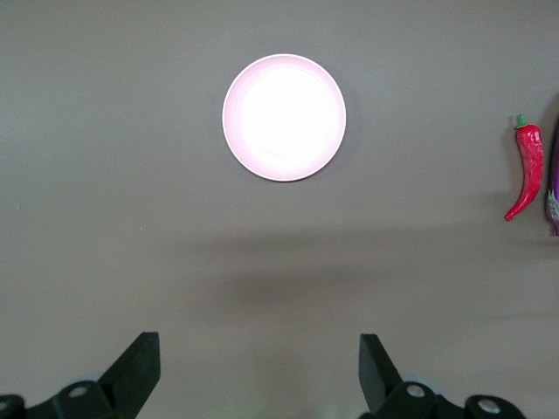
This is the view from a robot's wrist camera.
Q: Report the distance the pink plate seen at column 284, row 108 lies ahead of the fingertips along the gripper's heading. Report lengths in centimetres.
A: Looks like 40.4 cm.
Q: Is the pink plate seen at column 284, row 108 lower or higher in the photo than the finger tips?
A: The pink plate seen at column 284, row 108 is higher in the photo.
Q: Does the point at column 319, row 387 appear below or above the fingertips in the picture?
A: In the picture, the point at column 319, row 387 is below the fingertips.
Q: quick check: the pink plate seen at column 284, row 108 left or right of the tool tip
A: That's right.
